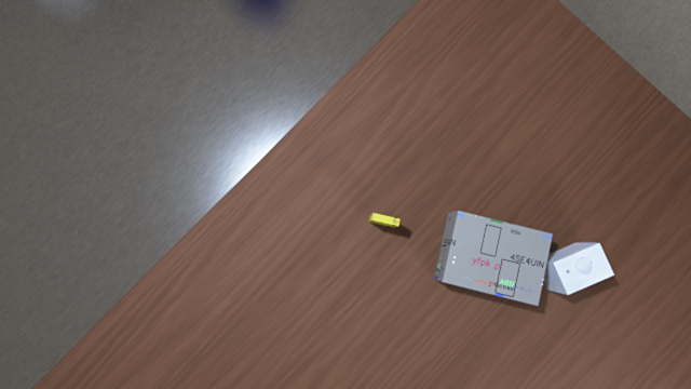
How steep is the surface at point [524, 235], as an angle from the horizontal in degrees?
0 degrees
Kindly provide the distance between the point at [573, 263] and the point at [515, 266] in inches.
3.7 inches
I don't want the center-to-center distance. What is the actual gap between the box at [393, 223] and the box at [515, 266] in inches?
3.6 inches
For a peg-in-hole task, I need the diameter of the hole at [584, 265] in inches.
1.1 inches
